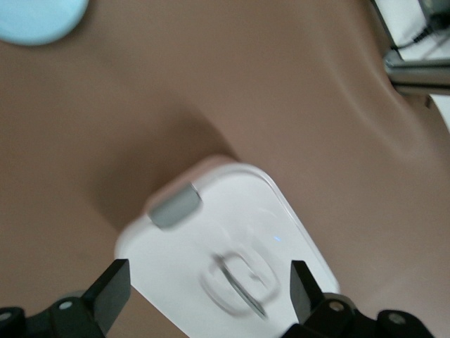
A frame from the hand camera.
1. How far off are the gripper fingertips from the box at pixel column 210, row 212?
1) 18.3cm
2) 28.3cm
1
